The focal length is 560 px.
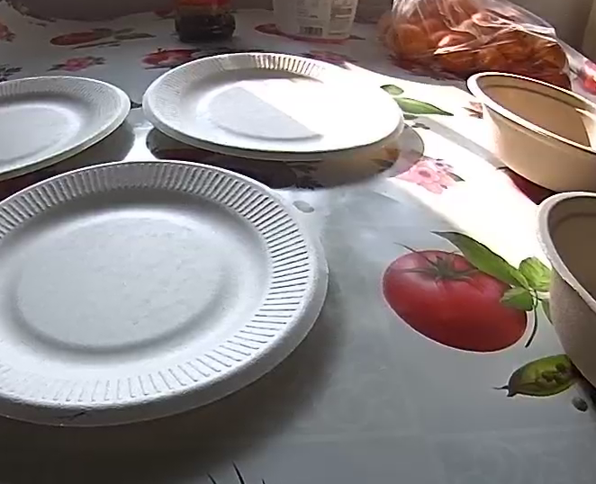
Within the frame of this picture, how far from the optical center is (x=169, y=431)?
17.0cm

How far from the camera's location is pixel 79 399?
161mm

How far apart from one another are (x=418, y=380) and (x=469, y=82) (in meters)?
0.237

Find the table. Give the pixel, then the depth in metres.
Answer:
(359, 421), 0.182 metres

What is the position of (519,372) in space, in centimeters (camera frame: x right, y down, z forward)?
(9.2, 4.8, 21.0)

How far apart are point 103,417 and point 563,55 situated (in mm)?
592

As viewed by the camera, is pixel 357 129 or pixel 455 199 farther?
pixel 357 129

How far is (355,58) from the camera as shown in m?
0.559

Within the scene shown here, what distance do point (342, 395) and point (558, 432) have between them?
87 millimetres

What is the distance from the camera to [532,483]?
167mm

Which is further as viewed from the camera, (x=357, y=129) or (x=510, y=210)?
(x=357, y=129)

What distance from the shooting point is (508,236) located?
0.968 ft

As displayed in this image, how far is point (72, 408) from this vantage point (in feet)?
0.514

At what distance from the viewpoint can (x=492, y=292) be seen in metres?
0.251

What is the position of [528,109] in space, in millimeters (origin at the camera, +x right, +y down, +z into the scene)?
(179, -109, 396)

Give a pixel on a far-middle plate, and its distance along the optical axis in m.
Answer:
[271, 102], 0.411 m

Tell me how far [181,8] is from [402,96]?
266 millimetres

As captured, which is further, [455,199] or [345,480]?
[455,199]

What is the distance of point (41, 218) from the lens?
26.1 cm
